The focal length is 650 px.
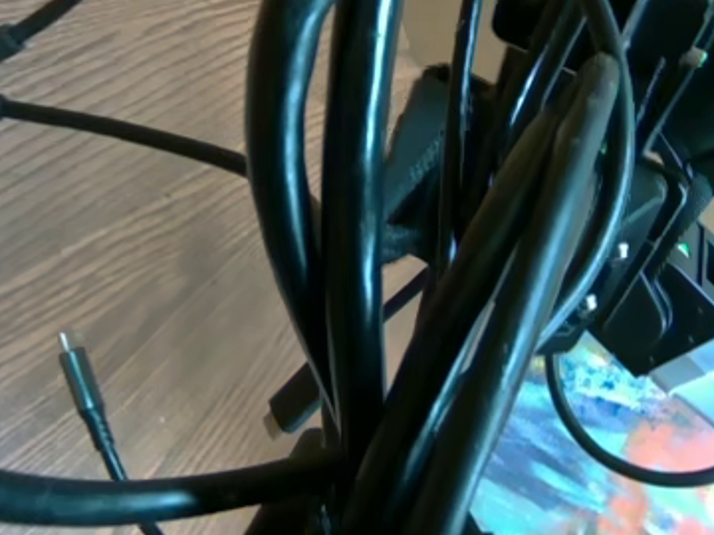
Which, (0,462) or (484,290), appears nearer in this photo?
(484,290)

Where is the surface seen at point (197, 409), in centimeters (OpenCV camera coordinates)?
(-12.2, 10.8, 50.3)

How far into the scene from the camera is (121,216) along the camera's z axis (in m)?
0.466

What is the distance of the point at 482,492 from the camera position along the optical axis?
1.270 m

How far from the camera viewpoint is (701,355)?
0.972ft

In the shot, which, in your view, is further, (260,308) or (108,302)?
(260,308)

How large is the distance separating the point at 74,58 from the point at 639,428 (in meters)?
0.993

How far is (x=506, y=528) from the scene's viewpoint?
1.290 m

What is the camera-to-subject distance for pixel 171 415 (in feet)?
1.585

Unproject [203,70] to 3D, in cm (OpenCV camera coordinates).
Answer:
(-13.2, -17.0, 55.0)

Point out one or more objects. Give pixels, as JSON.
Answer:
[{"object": "cords", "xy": [357, 276]}]

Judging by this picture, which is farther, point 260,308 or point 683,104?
point 260,308

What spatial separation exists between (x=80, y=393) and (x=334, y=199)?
387mm

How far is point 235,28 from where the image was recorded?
0.591 meters

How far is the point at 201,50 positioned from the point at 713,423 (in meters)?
0.471

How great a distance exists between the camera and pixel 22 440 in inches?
15.41

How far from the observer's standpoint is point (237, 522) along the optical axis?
20.60 inches

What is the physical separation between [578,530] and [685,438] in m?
0.306
